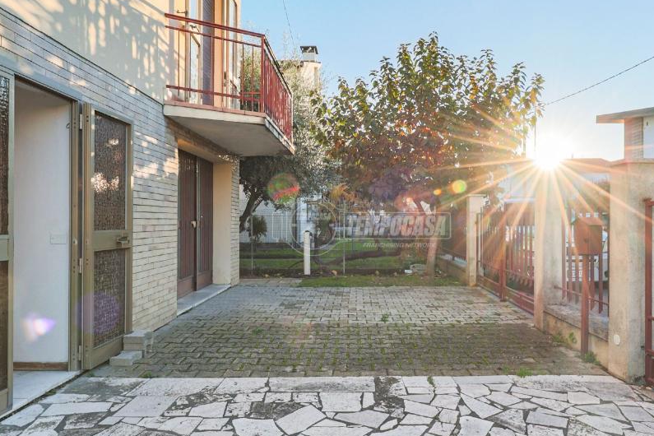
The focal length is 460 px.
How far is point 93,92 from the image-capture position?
15.8 ft

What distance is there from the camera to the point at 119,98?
5285mm

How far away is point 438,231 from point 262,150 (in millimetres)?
5185

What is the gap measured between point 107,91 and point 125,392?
305 centimetres

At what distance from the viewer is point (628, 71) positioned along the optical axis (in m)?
13.0

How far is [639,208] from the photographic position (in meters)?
3.80

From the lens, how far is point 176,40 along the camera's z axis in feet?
22.5

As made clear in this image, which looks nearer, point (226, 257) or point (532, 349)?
point (532, 349)

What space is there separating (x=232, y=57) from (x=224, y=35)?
55cm

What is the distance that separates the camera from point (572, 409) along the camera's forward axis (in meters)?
3.44

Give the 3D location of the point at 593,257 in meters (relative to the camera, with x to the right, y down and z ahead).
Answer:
(3.08, 0.45, 5.06)

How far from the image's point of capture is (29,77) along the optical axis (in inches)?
153

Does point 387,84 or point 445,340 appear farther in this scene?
point 387,84

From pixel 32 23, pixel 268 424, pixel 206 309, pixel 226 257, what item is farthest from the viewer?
pixel 226 257

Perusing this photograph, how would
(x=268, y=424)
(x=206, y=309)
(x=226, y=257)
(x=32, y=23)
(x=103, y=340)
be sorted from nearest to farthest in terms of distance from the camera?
(x=268, y=424) → (x=32, y=23) → (x=103, y=340) → (x=206, y=309) → (x=226, y=257)

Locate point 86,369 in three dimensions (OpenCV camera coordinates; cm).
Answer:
(-231, 147, 462)

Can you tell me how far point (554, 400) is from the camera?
143 inches

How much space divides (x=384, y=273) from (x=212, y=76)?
22.0 ft

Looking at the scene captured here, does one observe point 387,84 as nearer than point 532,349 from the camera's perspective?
No

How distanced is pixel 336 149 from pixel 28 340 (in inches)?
313

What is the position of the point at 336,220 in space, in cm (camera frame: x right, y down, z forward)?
(33, 7, 1471)

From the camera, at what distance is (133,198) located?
5.52 metres

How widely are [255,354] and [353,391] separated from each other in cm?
152
